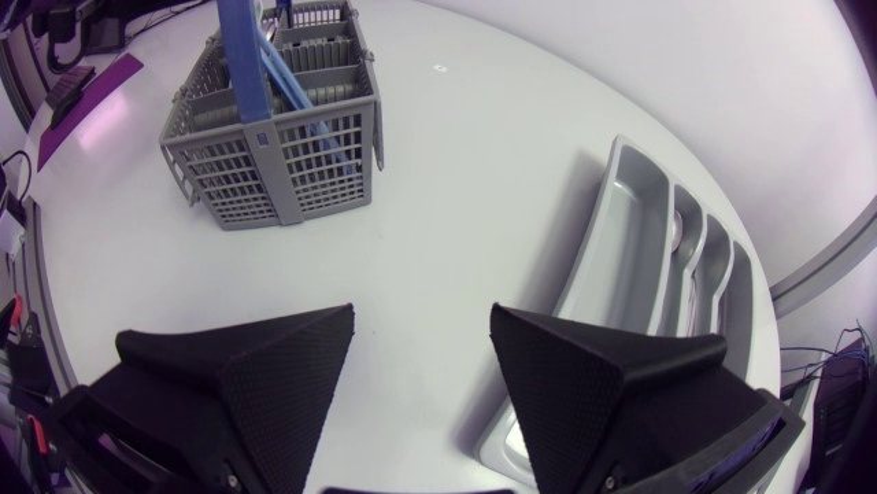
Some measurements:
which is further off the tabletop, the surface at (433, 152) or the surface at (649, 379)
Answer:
The surface at (649, 379)
